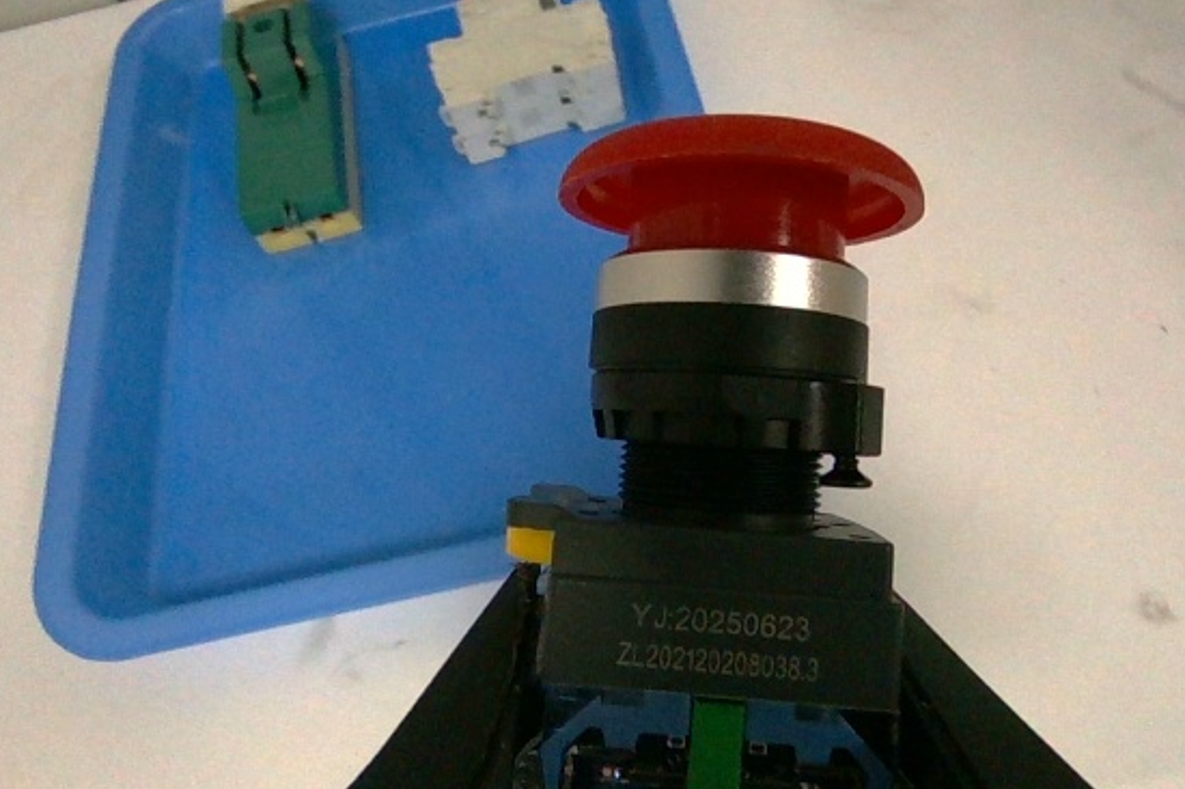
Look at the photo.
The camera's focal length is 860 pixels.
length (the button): 1.3 inches
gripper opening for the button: 0.5 inches
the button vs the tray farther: the tray
